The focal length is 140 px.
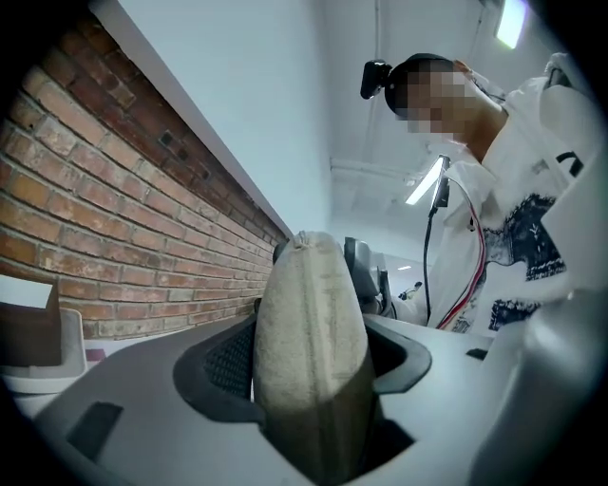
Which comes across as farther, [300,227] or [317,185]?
[317,185]

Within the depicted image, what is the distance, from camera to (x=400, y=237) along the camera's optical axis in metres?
2.841

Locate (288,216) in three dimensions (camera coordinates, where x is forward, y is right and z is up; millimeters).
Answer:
(959, -103, 194)

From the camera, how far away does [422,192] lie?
176.1cm

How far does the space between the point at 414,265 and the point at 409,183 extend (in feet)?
7.015

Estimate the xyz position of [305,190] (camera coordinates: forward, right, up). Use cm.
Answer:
(115.8, 1.7, 46.5)

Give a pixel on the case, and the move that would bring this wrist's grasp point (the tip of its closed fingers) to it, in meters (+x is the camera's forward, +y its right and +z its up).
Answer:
(309,361), offset (-0.043, -0.005, -0.011)

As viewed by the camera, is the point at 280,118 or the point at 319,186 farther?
the point at 319,186

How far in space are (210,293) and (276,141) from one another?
2.597 feet

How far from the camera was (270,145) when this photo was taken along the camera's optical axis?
0.553 meters

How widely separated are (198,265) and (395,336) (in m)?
0.660

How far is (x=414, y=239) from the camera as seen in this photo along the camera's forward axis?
9.016 feet

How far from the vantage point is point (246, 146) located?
16.89 inches

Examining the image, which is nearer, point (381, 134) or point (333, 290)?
point (333, 290)

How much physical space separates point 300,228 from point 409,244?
2823 mm

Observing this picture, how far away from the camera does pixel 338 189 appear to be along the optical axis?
8.874ft

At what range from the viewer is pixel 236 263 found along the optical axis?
0.751 metres

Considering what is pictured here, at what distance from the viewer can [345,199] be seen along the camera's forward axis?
298.4 centimetres
